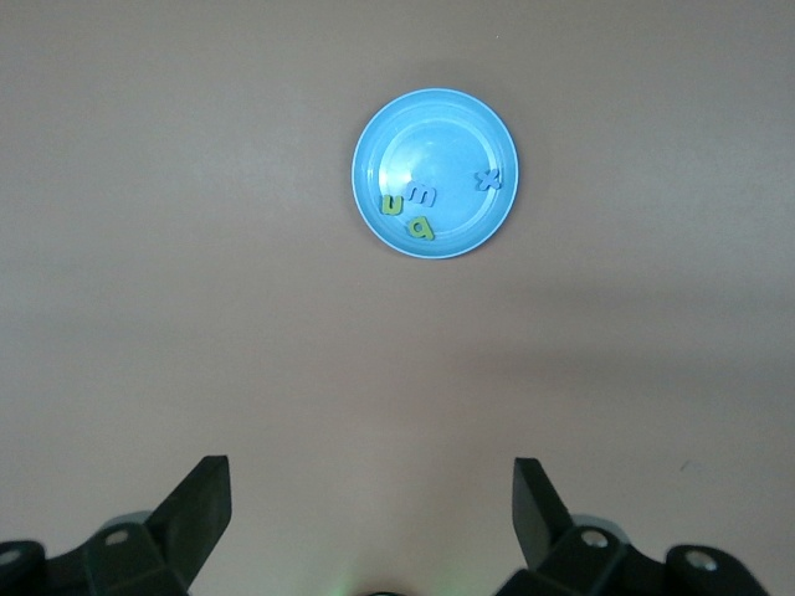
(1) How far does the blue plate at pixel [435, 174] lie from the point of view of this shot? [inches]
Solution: ~23.4 inches.
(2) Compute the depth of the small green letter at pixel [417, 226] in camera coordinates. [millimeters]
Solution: ~601 millimeters.
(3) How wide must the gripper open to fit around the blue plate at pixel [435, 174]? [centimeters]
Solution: ~19.8 centimeters.
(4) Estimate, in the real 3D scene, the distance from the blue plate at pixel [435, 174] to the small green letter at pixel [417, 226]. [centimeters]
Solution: ~6.7 centimeters.
